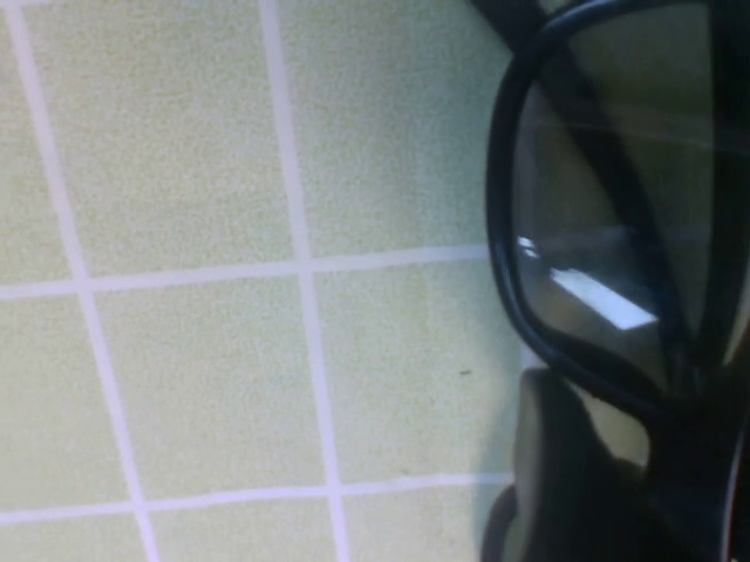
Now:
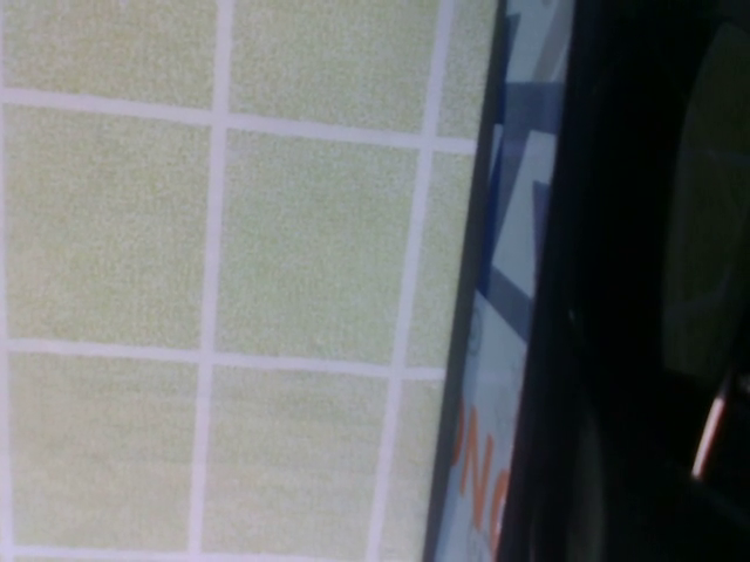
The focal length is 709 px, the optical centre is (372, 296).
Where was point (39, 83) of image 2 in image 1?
out of view
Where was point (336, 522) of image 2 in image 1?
out of view
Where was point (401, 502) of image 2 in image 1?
out of view
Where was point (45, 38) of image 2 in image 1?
out of view
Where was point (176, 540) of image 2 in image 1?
out of view
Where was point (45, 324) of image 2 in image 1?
out of view
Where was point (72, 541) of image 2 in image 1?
out of view
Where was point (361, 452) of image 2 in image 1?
out of view
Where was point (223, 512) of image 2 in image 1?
out of view
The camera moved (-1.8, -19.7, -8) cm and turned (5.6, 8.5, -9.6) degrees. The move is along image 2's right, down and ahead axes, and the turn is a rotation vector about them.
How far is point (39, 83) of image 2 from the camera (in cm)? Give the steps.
Match in image 1: out of view, so can't triangulate
Depth by eye ≈ 13.2 cm
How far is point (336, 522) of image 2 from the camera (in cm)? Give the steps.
Match in image 1: out of view, so can't triangulate
Depth by eye ≈ 16.3 cm
